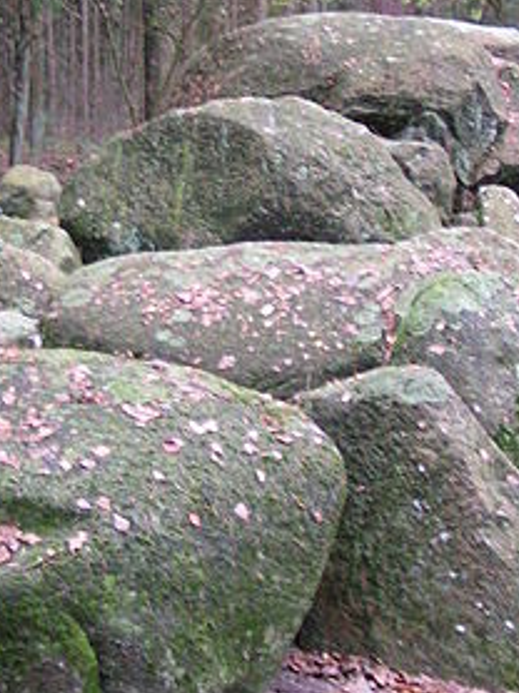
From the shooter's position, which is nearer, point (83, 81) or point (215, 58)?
point (215, 58)

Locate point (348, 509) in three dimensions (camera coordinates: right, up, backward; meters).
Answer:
(0.36, -0.66, -6.02)

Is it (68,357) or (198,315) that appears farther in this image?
(198,315)

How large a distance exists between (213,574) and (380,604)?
117cm

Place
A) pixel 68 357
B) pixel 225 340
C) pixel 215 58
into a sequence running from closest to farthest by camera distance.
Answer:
pixel 68 357 < pixel 225 340 < pixel 215 58

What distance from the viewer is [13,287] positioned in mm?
9181

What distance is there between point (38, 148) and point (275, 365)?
2168 centimetres

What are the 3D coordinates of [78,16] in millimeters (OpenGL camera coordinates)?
(-3580, 6566, -28305)

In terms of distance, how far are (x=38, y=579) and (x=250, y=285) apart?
3.30m

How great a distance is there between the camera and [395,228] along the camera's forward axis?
10703 millimetres

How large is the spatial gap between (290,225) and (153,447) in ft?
17.6

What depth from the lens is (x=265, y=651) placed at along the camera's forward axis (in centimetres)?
525

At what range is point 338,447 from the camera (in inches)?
236

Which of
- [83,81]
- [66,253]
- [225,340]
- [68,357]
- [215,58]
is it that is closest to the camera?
[68,357]

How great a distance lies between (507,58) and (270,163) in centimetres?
482

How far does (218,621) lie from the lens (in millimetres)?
5047

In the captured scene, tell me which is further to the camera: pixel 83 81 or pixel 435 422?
pixel 83 81

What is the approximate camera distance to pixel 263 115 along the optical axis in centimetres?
1061

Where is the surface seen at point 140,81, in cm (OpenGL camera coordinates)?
(-249, 561, -3024)

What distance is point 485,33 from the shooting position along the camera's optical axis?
1405 centimetres

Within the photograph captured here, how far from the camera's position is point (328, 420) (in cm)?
603

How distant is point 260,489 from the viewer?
5.26m

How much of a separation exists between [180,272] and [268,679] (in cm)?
303
